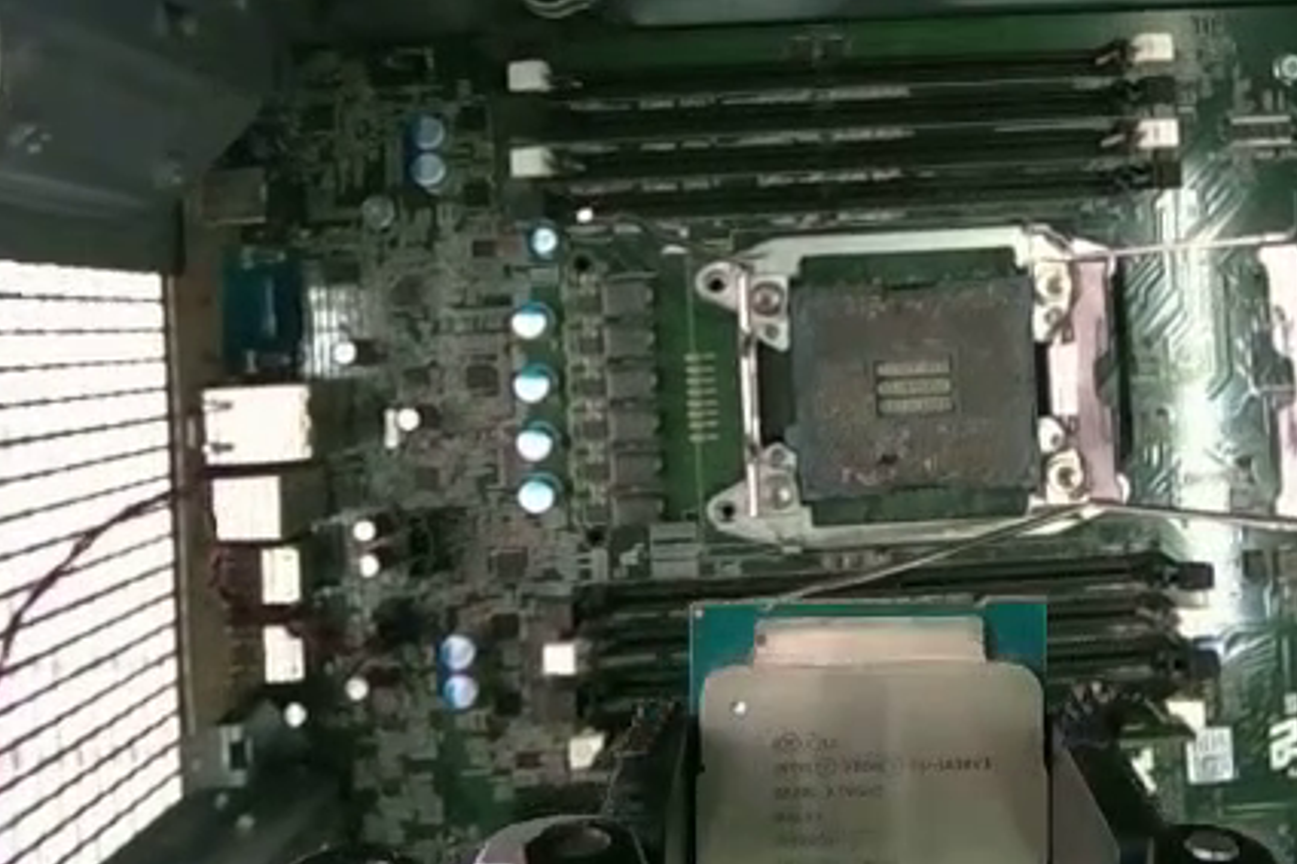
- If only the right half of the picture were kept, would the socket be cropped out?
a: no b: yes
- a: no
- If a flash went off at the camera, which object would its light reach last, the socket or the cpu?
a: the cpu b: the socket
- b: the socket
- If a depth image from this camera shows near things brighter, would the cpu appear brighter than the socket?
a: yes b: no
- a: yes
